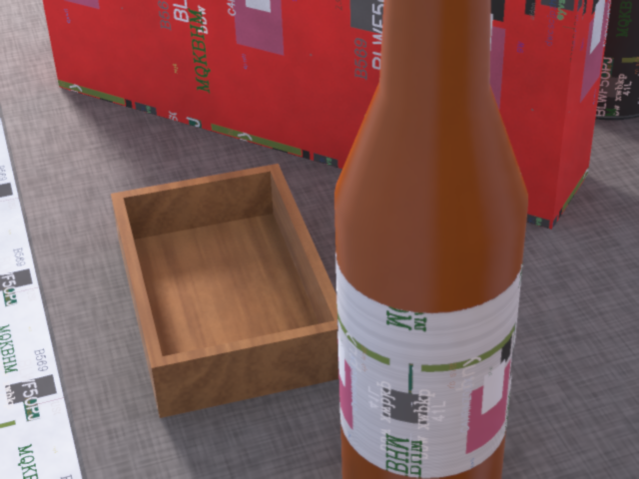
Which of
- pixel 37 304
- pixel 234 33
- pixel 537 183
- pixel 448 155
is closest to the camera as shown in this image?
pixel 448 155

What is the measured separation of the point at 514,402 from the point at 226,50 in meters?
0.247

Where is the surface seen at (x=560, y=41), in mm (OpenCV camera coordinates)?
(105, -86, 513)

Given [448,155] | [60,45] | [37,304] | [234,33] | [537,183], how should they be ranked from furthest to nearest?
[37,304]
[60,45]
[234,33]
[537,183]
[448,155]

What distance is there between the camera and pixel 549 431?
0.471 meters

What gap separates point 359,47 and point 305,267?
11.6 cm

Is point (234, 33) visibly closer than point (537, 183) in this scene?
No

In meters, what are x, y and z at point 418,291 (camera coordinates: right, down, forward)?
(0.030, 0.016, 0.352)

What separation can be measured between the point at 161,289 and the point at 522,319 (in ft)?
0.541

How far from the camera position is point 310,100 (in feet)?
1.982

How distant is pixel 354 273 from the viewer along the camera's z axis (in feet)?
1.190

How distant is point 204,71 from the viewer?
0.630 m

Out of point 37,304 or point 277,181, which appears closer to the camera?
point 277,181

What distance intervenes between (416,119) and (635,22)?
1.048 ft

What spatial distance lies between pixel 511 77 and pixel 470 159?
0.212 meters

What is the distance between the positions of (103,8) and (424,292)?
0.355 metres

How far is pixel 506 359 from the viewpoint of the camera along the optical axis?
387mm

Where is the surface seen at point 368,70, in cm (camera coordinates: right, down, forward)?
(2.4, -8.3, 57.4)

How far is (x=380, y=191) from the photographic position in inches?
13.48

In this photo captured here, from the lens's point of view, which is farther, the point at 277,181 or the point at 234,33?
the point at 234,33

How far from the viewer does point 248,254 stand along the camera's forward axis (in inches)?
22.10

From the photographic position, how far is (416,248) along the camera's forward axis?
0.342 meters

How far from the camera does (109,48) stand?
0.656m
